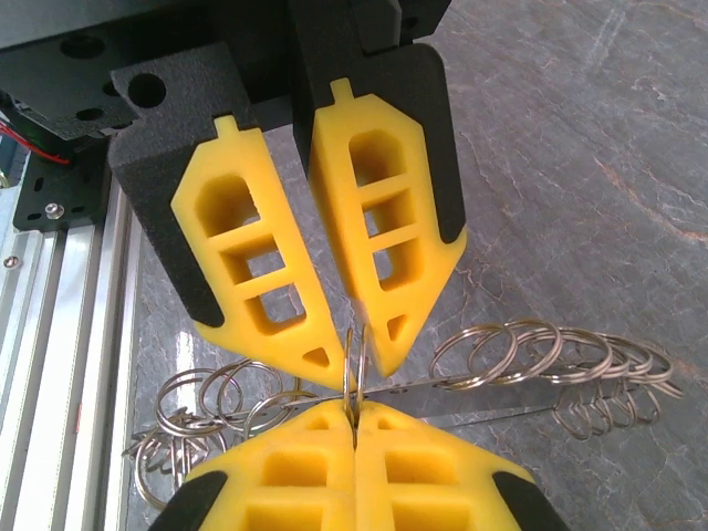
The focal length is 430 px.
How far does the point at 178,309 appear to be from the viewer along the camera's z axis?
31.3cm

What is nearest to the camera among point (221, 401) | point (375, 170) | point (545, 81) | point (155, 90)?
point (155, 90)

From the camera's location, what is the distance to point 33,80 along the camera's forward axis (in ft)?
0.247

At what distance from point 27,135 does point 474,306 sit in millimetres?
377

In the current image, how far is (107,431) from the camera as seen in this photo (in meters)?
0.274

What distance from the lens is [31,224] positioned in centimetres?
34.5

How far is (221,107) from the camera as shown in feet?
0.251

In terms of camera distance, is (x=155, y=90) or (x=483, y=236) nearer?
(x=155, y=90)

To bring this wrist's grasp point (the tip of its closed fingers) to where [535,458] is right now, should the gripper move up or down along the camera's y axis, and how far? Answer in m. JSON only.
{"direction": "down", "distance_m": 0.082}

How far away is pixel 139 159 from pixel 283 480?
2.38 inches

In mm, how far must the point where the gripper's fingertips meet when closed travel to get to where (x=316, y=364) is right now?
16

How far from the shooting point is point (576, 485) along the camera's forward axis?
24.9cm

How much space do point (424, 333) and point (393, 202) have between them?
0.693 feet

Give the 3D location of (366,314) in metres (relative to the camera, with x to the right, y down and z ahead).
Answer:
(0.002, 0.012, 0.098)

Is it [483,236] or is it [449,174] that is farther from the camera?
[483,236]

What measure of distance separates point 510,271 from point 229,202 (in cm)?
27.0

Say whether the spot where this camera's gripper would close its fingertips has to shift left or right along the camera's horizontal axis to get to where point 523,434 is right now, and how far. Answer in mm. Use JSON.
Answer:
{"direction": "right", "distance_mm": 101}

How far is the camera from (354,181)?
8.6 cm

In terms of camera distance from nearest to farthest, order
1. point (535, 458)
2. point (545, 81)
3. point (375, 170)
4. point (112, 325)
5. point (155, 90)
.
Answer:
point (155, 90), point (375, 170), point (535, 458), point (112, 325), point (545, 81)

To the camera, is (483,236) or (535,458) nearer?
(535,458)

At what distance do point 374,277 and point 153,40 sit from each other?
0.061m

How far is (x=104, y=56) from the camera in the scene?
75 millimetres

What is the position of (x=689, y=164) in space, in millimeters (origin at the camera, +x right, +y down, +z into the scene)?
(286, -84, 370)

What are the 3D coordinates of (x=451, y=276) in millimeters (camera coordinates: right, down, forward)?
(69, 10, 320)

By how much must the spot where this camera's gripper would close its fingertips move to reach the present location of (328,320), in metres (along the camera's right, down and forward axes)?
(-0.007, -0.023, 0.000)

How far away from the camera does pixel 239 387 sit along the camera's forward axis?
277 mm

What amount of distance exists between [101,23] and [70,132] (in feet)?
0.120
